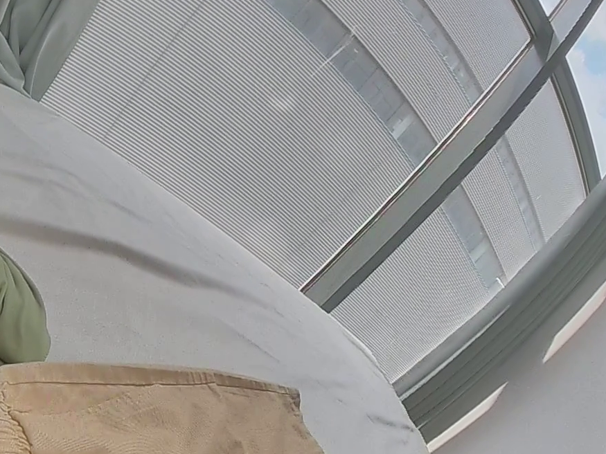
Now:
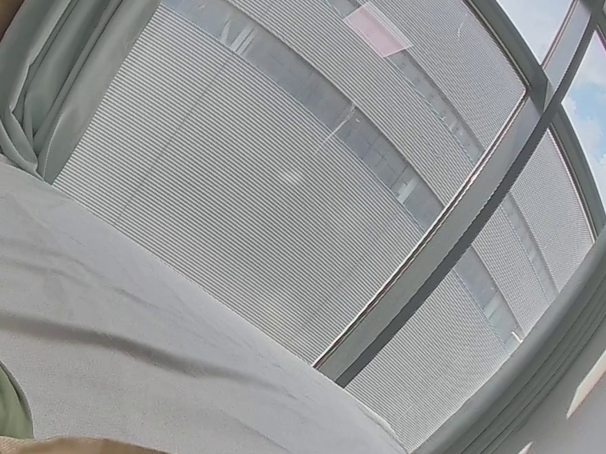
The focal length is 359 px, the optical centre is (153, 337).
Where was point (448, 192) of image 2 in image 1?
[442, 130]
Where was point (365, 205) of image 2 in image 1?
[358, 135]
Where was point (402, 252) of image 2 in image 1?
[391, 185]
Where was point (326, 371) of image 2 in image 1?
[312, 297]
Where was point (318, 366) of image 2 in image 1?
[305, 291]
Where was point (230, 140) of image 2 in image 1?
[224, 61]
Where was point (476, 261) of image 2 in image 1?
[466, 202]
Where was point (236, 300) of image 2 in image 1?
[224, 223]
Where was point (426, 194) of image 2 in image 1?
[421, 131]
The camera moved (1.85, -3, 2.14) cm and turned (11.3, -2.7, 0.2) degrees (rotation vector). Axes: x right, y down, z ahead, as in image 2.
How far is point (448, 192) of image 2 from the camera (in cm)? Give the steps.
Match in image 1: (442, 130)
Lens distortion: too large to triangulate
Depth ≈ 112.3 cm
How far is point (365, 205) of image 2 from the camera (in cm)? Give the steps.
Match in image 1: (358, 135)
Lens distortion: too large to triangulate
Depth ≈ 116.9 cm
